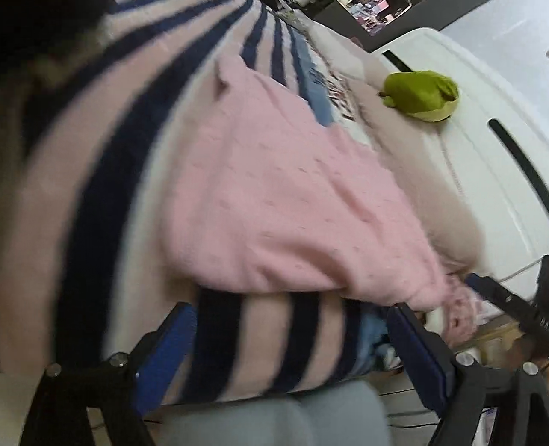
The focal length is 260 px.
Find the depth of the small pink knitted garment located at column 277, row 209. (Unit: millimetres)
173 millimeters
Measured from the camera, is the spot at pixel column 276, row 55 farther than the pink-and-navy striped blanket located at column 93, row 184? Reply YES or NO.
YES
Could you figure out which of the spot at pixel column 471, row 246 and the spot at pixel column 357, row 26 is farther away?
The spot at pixel column 357, row 26
